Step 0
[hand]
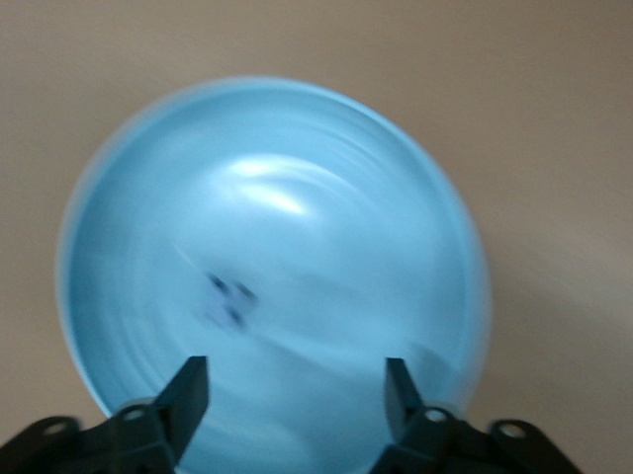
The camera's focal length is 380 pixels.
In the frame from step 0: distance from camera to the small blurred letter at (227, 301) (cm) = 19.7
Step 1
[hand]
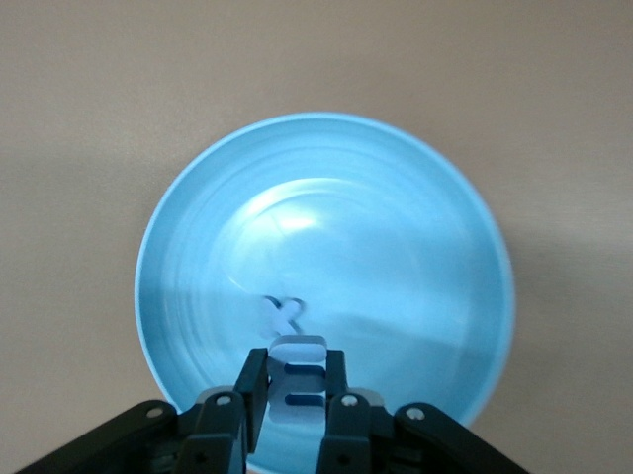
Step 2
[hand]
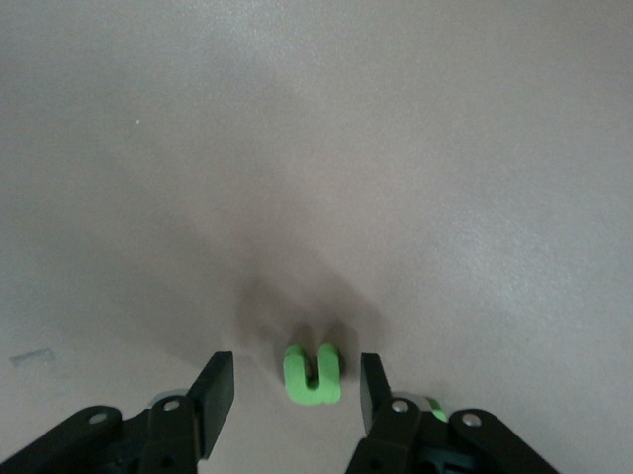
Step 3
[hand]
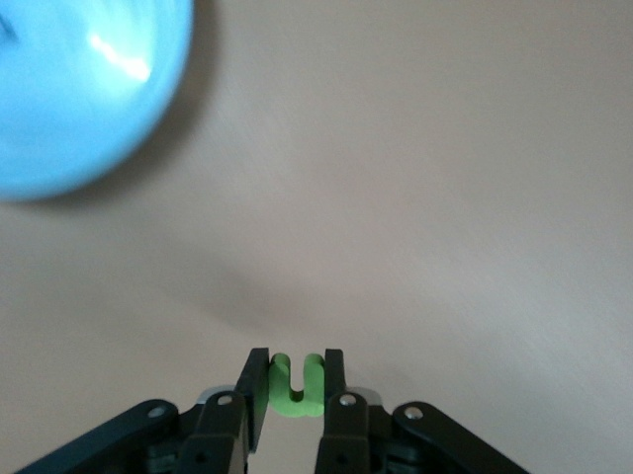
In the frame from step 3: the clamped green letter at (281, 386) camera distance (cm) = 15.2
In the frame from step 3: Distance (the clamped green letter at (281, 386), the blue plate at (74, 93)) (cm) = 19.8
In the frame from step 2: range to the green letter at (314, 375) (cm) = 16.4
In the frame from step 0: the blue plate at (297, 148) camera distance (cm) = 18.1
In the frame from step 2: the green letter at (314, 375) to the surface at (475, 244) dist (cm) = 8.7
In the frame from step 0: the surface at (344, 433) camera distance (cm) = 19.0
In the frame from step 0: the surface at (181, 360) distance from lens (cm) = 20.4
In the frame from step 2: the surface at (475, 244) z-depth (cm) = 15.3
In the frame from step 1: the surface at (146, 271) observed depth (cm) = 21.2
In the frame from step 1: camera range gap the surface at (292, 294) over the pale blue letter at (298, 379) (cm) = 7.5
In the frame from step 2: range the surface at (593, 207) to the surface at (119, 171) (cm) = 18.8
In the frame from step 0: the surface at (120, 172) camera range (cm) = 18.4
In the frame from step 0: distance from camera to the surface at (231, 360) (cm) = 20.0
